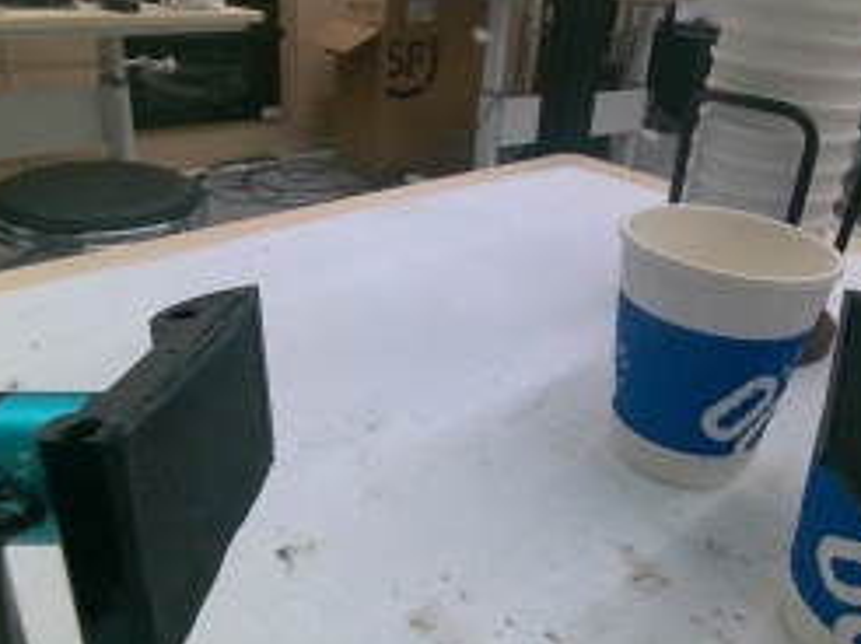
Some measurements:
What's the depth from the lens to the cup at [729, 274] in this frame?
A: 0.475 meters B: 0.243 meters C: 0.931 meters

B: 0.243 meters

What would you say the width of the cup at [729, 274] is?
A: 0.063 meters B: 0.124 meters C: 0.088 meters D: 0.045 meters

A: 0.063 meters

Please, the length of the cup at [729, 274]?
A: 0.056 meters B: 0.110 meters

B: 0.110 meters

